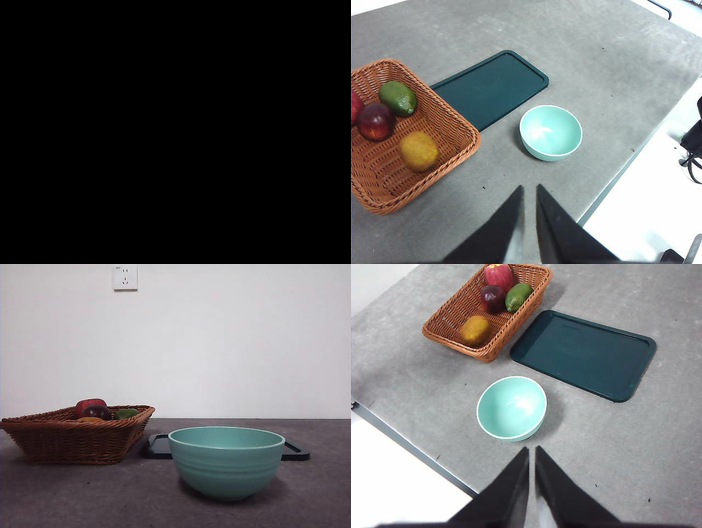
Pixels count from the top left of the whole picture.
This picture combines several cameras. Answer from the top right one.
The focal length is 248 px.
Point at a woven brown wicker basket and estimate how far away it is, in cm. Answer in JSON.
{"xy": [456, 124], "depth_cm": 44.4}
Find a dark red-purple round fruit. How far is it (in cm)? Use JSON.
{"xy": [376, 121], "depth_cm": 41.7}
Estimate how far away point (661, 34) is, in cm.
84.0
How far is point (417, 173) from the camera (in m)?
0.427
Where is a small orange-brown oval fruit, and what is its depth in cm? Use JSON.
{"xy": [419, 150], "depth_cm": 40.2}
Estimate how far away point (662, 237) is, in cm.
42.7
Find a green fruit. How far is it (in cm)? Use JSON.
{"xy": [399, 98], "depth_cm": 45.3}
